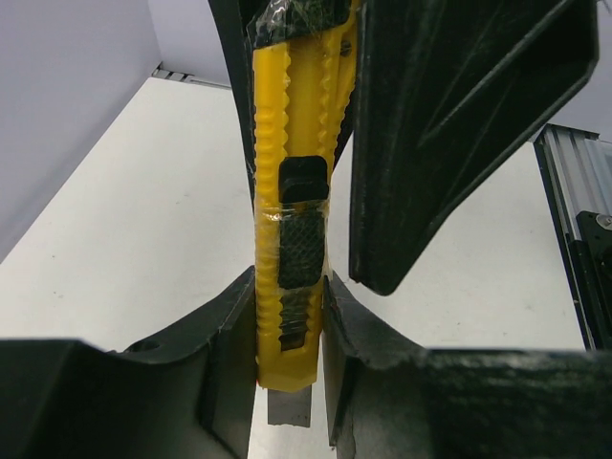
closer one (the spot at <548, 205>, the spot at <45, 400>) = spot at <45, 400>
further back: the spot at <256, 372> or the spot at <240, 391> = spot at <256, 372>
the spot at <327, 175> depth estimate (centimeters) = 11
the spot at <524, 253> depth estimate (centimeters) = 51
